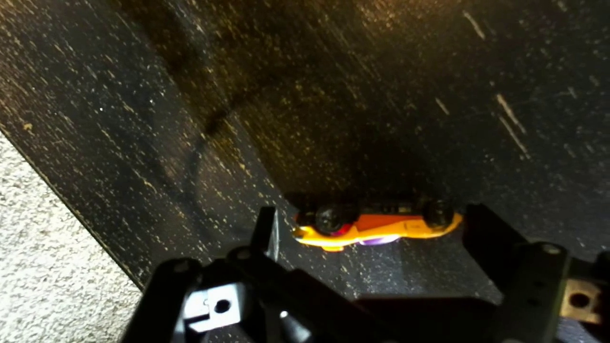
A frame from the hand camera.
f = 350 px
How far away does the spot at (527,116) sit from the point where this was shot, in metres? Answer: approximately 0.164 m
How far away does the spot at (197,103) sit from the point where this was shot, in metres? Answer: approximately 0.165 m
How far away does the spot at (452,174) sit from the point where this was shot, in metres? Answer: approximately 0.167 m
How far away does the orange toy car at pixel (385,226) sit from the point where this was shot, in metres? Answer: approximately 0.150 m
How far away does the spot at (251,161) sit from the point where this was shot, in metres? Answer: approximately 0.168 m
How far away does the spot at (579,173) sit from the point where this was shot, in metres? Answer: approximately 0.166 m
